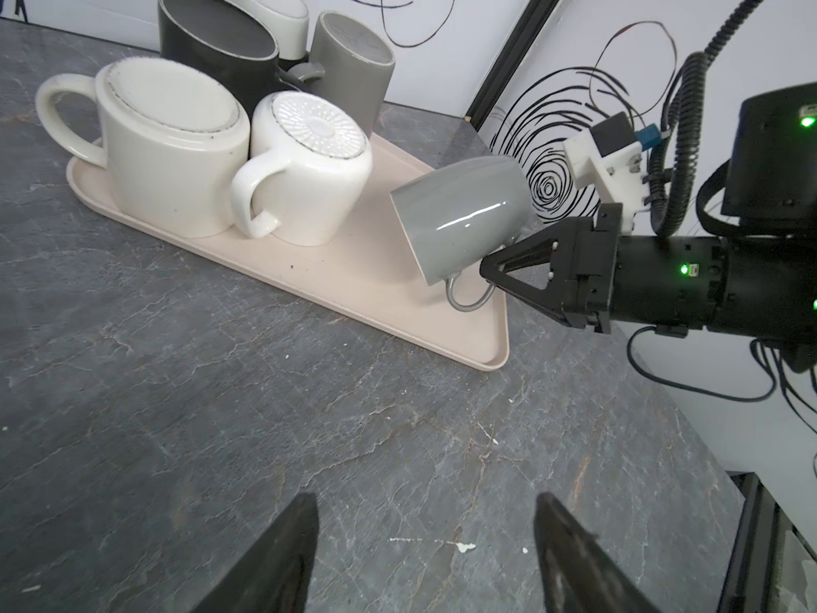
<question>Suppose the picture is rotated 180 degrees. Which side of the gripper would the white mug at (172, 154) then be on, left or right?
A. right
B. left</question>
<answer>A.</answer>
<question>When swapping the grey mug at (345, 73) and the white mug at (172, 154), which object travels toward the left of the frame: the grey mug at (345, 73) or the white mug at (172, 154)?
A. the grey mug
B. the white mug</question>
<answer>A.</answer>
<question>If a background remover erased everything farther away than the nearer of the white mug at (172, 154) and the grey mug at (345, 73), would the white mug at (172, 154) survive?
A. yes
B. no</question>
<answer>A.</answer>
<question>Moving at the same steady speed straight from the camera, which could the gripper reach last, the white mug at (172, 154) or the grey mug at (345, 73)?
A. the white mug
B. the grey mug</question>
<answer>B.</answer>
